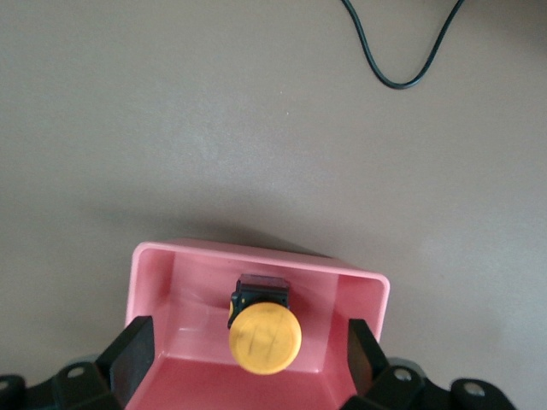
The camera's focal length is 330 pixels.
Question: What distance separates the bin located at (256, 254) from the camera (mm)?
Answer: 203 mm

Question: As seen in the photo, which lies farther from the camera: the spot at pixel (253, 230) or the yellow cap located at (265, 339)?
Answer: The spot at pixel (253, 230)

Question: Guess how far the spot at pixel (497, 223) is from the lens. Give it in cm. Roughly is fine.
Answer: 27 cm

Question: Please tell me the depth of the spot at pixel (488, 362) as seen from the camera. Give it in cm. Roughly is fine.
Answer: 27 cm

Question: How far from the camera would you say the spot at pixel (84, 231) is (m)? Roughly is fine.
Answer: 0.24 m

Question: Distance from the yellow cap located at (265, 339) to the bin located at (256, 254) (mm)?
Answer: 50 mm

